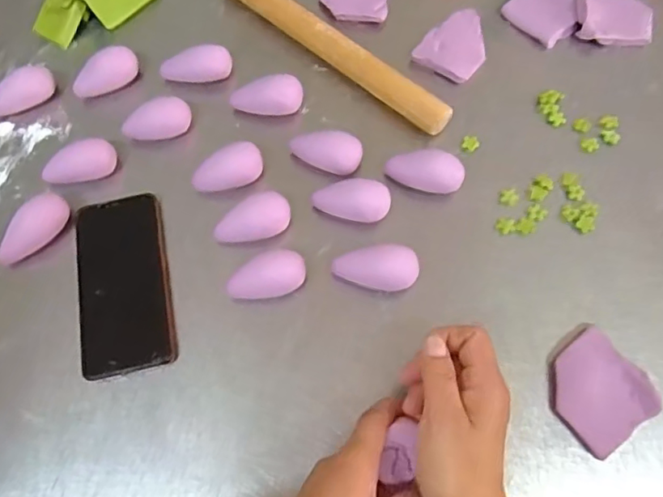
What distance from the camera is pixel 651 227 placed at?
50.2cm

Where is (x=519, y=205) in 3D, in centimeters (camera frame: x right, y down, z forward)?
(16.9, -3.9, 50.7)

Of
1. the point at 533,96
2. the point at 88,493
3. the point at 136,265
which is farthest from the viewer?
the point at 533,96

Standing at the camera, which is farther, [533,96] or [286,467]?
[533,96]

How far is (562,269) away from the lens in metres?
0.487

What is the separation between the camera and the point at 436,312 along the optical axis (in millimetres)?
475

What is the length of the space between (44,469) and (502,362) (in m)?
0.368

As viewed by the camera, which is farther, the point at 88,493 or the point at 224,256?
the point at 224,256

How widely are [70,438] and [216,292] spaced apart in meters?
0.158

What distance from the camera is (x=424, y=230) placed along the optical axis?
0.508 m

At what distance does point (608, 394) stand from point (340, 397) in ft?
0.668

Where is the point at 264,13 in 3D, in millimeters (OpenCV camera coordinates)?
(-71, -248, 581)

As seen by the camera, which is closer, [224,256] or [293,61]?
[224,256]

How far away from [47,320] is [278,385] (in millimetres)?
205

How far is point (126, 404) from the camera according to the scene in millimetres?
453

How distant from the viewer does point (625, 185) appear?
1.701 feet

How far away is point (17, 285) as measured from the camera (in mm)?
495

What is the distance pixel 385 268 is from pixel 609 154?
0.822 feet

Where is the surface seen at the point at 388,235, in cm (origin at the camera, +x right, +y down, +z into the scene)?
(5.2, -1.2, 50.7)

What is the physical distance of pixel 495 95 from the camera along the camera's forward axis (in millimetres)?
557

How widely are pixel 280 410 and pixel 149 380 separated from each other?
0.361 feet

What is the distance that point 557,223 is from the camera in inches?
19.63

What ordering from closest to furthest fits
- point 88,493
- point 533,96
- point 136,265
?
point 88,493 → point 136,265 → point 533,96
